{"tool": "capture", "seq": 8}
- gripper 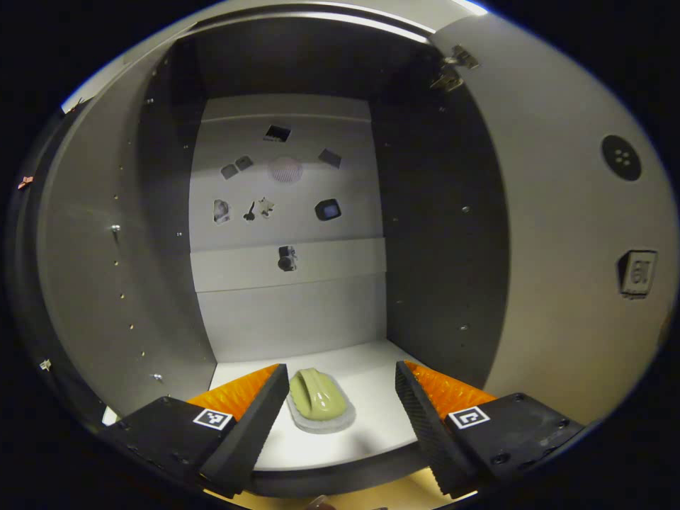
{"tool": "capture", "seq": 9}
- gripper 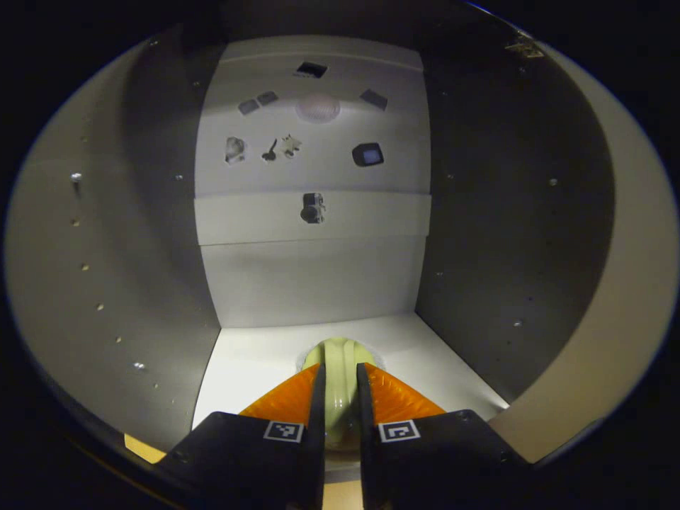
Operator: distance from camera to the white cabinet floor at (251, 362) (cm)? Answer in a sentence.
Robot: The white cabinet floor at (251, 362) sits about 26.1 cm away.
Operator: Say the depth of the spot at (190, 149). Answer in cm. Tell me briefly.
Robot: About 22.9 cm from the camera.
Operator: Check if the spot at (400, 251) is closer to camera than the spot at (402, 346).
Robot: No
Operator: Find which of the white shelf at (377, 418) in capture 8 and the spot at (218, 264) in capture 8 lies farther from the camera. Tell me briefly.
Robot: Looks like the spot at (218, 264) in capture 8.
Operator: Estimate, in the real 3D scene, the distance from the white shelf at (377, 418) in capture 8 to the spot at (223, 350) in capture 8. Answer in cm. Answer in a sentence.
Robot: It comes to 30.2 cm.
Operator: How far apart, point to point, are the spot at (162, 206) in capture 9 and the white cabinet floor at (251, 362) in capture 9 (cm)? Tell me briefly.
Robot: 24.8 cm or so.
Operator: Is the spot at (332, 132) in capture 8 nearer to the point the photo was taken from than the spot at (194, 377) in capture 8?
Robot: No
